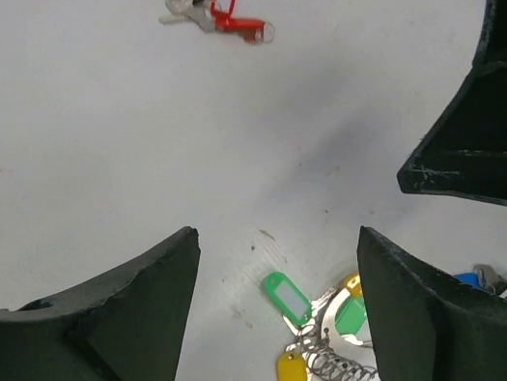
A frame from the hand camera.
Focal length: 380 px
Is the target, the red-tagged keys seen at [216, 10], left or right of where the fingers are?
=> left
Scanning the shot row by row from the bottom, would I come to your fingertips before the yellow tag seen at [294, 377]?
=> no
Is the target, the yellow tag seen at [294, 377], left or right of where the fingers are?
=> right
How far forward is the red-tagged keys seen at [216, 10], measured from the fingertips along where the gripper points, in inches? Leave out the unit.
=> 11.4
